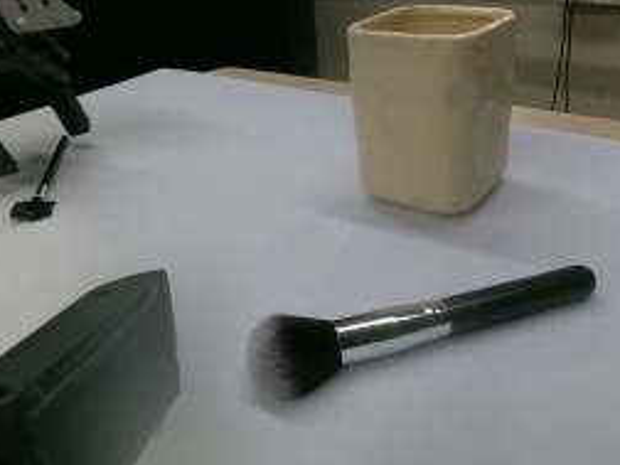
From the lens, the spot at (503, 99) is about 31.4 cm away.
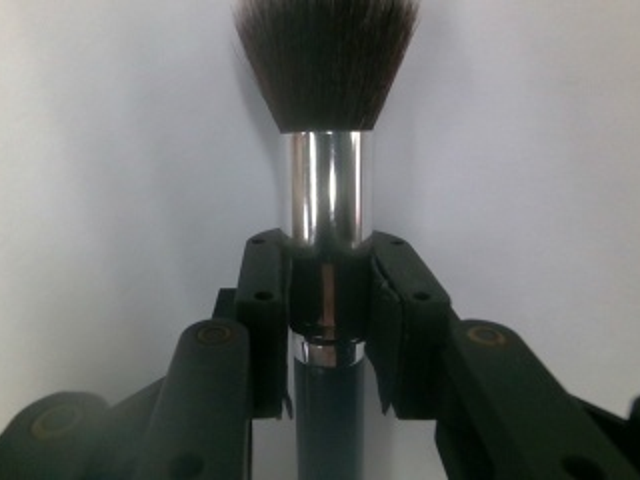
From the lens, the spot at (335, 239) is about 8.3 cm away.
